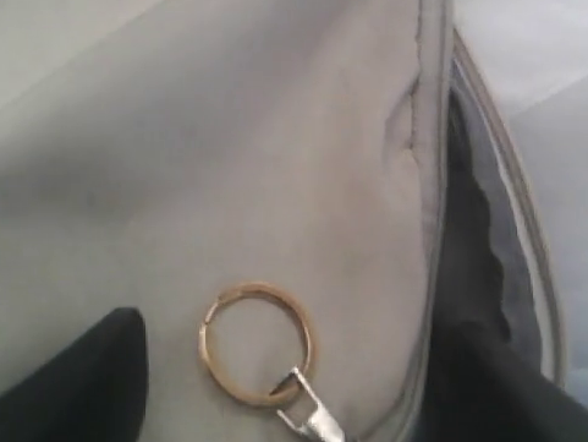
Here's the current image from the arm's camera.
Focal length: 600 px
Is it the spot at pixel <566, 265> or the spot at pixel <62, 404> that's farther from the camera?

Comparing the spot at pixel <62, 404> and the spot at pixel <566, 265>, the more distant object is the spot at pixel <566, 265>.

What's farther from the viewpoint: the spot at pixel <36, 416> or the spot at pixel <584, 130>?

Of the spot at pixel <36, 416> and the spot at pixel <584, 130>, the one sitting further away is the spot at pixel <584, 130>.

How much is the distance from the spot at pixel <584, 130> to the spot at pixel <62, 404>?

The direct distance between the spot at pixel <584, 130> and the spot at pixel <62, 404> works out to 51.1 centimeters.

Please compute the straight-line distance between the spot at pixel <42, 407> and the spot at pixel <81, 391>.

The distance separating the spot at pixel <42, 407> and the spot at pixel <81, 391> is roughly 0.7 centimeters.

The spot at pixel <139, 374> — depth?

Looking through the camera, the spot at pixel <139, 374> is about 11.5 centimeters away.

